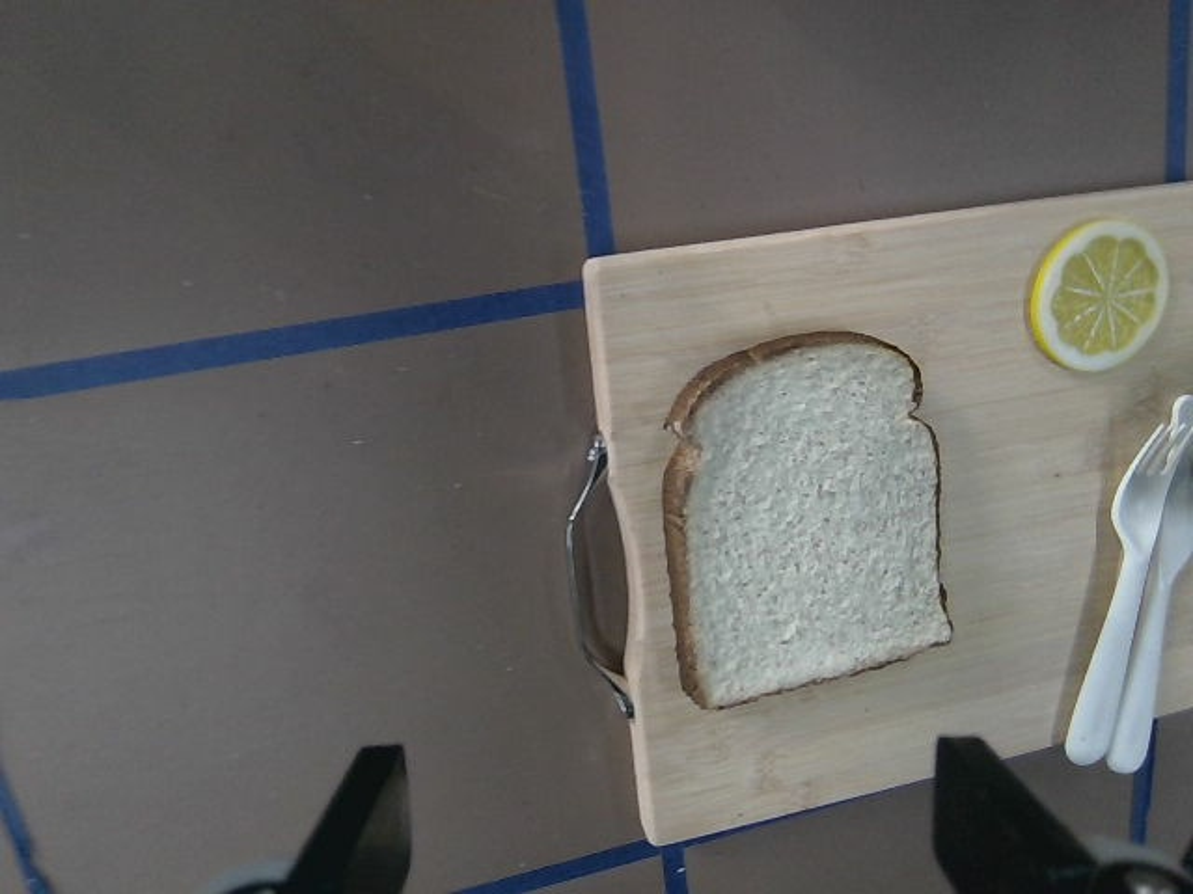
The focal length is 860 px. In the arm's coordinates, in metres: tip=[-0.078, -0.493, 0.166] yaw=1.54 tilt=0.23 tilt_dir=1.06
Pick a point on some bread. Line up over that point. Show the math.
Bread: at (802, 479)
Spot straight below the gripper: (542, 516)
Error right in the picture ≈ 0.092 m
Error up in the picture ≈ 0.015 m
Picture right, in the arm's axes = (cos(yaw), sin(yaw)) = (cos(1.54), sin(1.54)) = (0.031, 1.000)
Picture up, in the arm's axes = (-sin(yaw), cos(yaw)) = (-1.000, 0.031)
Move = error right × picture right + error up × picture up = 0.092 × (0.031, 1.000) + 0.015 × (-1.000, 0.031) = (-0.012, 0.092) m
Target = tip + move = (-0.078, -0.493) + (-0.012, 0.092) = (-0.090, -0.401) m
Length of the move = √((-0.012)² + 0.092²) = 0.093 m
Lined up to begin with (within 0.02 m)? 0.093 ≥ 0.02, so no
